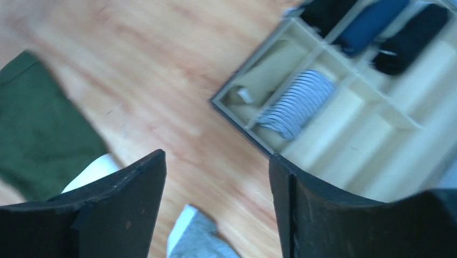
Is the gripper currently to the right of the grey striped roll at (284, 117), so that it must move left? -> No
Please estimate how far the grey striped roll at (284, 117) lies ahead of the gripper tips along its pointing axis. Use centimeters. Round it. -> 12
